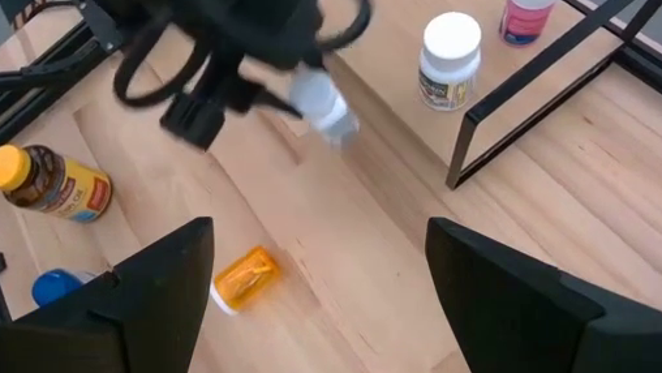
To switch this shot from landscape to portrait, suppose you rotate it a quarter turn to the left, counterclockwise. Would the white-capped medicine bottle at <451, 52> then sit above or below the small orange bottle at <252, 274>?

Above.

Trimming one side off the image so that the white-capped medicine bottle at <451, 52> stays in, which side goes, the left or right?

Left.

